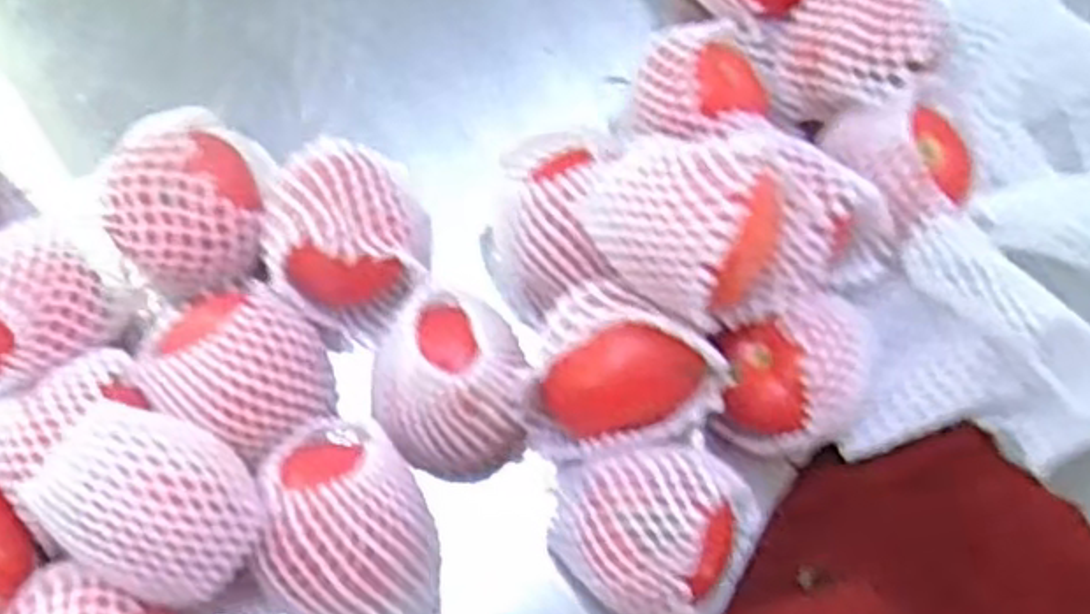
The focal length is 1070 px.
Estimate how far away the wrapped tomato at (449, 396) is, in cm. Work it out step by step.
Opposite edges: (447, 288), (447, 481)
Real size ≈ 8.6 cm
Size in pixels = 481 - 288 = 193 px
Distance = focal length · real size / size in pixels = 1070 · 8.6 / 193 = 47.7 cm
